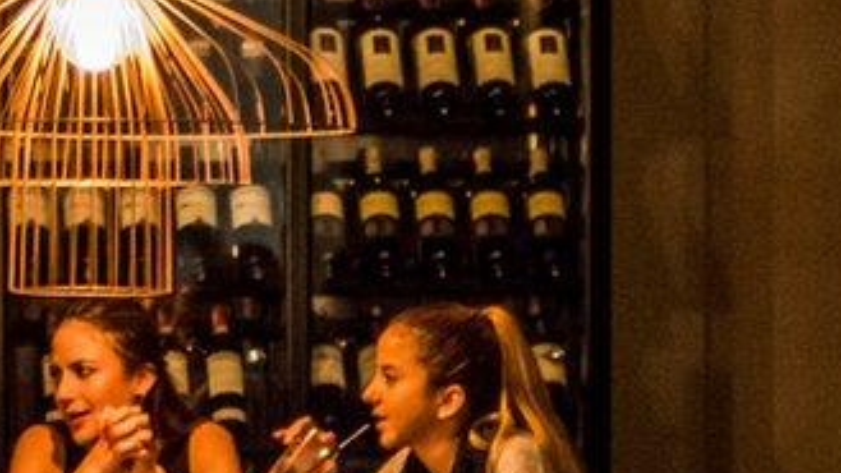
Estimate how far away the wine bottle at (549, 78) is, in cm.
719.5
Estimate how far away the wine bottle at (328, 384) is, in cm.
720.3
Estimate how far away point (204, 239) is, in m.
7.289
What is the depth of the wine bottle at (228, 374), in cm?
714.1
